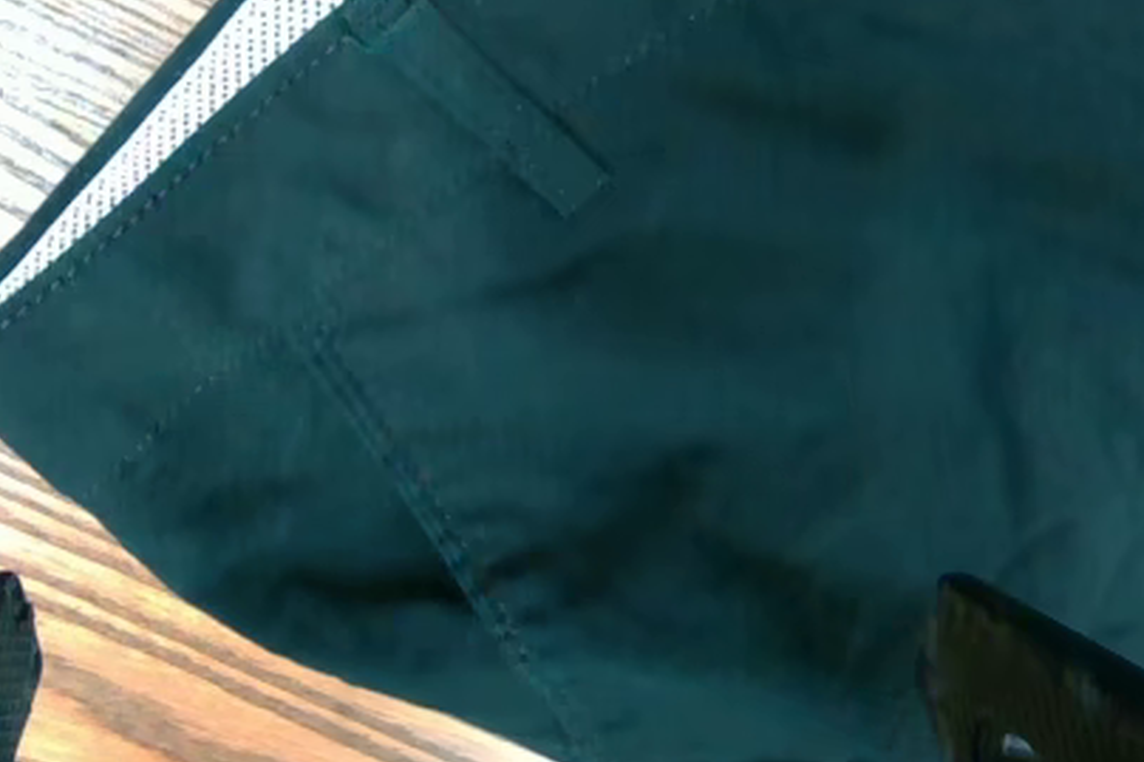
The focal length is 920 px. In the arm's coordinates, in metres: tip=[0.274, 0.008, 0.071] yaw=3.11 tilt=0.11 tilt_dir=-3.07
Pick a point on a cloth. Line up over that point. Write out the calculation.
Cloth: at (763, 262)
Going straight down, the gripper lands at: (431, 281)
Gap right in the image ≈ 0.064 m
Gap up in the image ≈ 0.001 m
Image right, in the arm's axes = (cos(yaw), sin(yaw)) = (cos(3.11), sin(3.11)) = (-1.000, 0.032)
Image up, in the arm's axes = (-sin(yaw), cos(yaw)) = (-0.032, -1.000)
Move = gap right · image right + gap up · image up = 0.064 · (-1.000, 0.032) + 0.001 · (-0.032, -1.000) = (-0.064, 0.001) m
Target = tip + move = (0.274, 0.008) + (-0.064, 0.001) = (0.210, 0.009) m
Distance to move = √((-0.064)² + 0.001²) = 0.064 m
Lined up already (within 0.02 m)? 0.064 ≥ 0.02, so no
